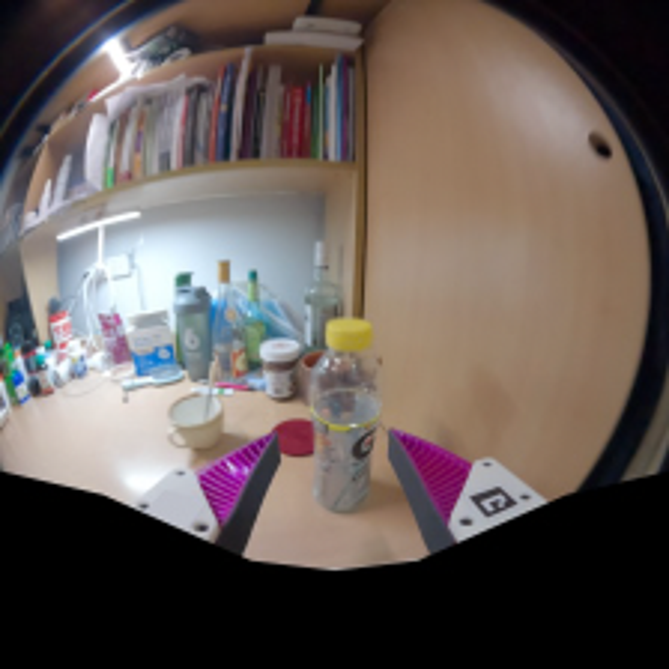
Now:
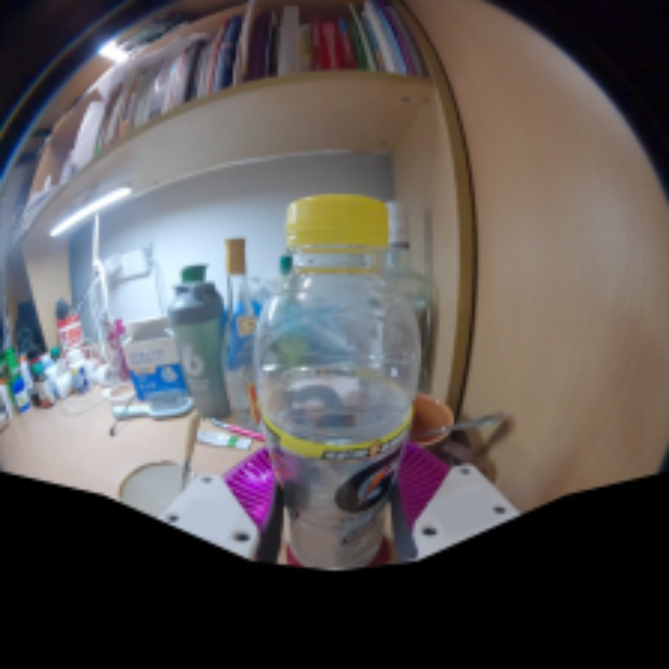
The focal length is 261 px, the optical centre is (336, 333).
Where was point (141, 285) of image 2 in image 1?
[124, 284]
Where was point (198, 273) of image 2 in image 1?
[187, 278]
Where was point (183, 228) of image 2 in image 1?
[164, 239]
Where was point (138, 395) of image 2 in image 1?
[138, 372]
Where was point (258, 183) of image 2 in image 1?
[225, 208]
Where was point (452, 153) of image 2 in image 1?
[356, 217]
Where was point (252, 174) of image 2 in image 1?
[221, 200]
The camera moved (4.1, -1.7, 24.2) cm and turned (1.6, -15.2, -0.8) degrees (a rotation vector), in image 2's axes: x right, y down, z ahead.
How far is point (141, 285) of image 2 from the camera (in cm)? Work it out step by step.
Match in image 1: (124, 284)
Lens distortion: too large to triangulate
Depth: about 59.6 cm
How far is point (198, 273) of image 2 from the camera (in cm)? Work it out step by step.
Match in image 1: (187, 278)
Lens distortion: too large to triangulate
Depth: about 42.4 cm
